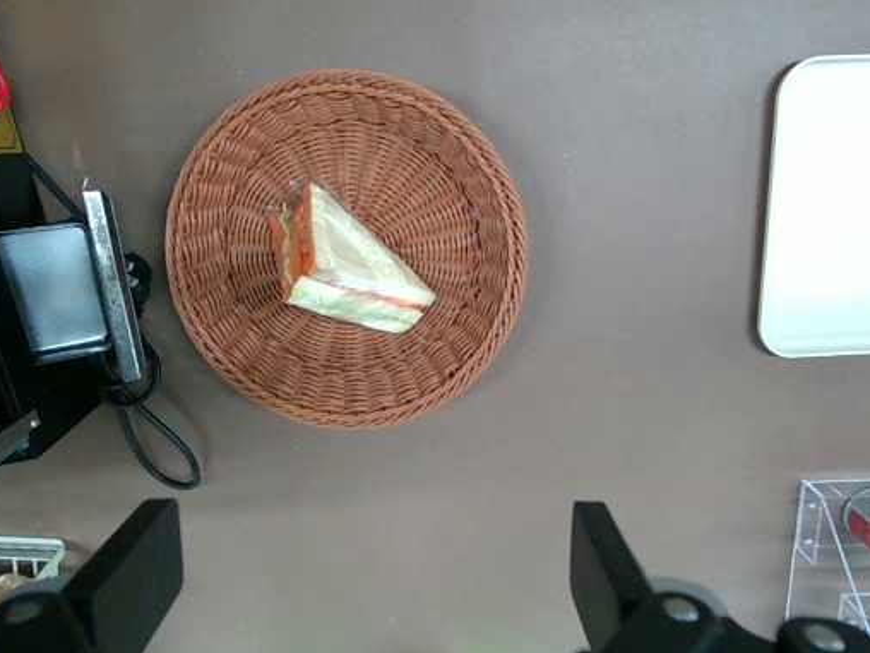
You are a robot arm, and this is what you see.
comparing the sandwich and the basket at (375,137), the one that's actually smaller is the sandwich.
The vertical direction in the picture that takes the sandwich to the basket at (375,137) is up.
